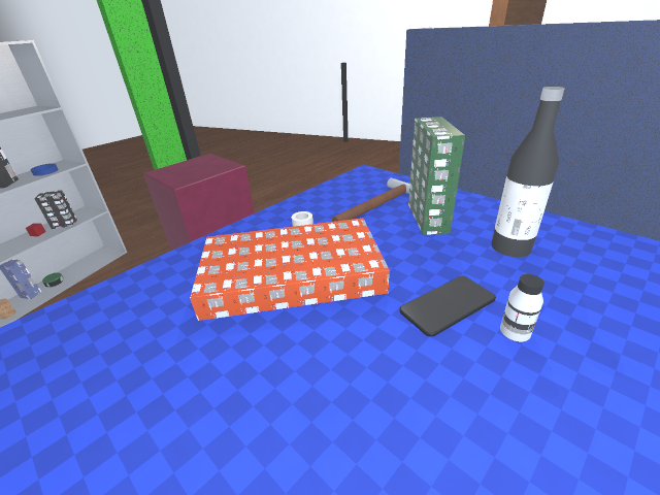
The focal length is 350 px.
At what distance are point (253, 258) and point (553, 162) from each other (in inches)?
21.44

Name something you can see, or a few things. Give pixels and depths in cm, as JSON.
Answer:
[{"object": "box", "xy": [434, 173], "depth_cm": 70.2}, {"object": "bottle", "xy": [523, 308], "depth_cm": 48.4}, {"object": "hammer", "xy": [376, 201], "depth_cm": 88.7}]

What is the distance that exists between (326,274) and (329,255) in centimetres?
5.9

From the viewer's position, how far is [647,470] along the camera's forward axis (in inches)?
14.38

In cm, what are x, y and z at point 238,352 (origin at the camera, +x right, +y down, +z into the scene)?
(-13.7, 15.7, 52.8)

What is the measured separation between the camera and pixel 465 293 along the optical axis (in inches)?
23.54

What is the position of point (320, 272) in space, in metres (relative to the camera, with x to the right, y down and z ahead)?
(-0.017, 0.043, 0.597)

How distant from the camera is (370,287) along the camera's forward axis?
60.6 centimetres

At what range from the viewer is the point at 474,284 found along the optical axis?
617mm

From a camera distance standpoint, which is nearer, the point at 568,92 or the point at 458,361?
the point at 458,361

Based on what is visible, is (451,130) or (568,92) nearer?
(451,130)

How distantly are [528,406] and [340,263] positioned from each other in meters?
0.34

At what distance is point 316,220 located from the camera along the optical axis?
2.836 feet

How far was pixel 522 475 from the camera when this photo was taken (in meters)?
0.37

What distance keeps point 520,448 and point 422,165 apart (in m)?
0.54

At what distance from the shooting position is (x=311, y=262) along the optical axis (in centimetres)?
62.4

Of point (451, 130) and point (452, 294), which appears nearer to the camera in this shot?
point (452, 294)

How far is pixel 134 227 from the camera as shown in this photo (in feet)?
7.62
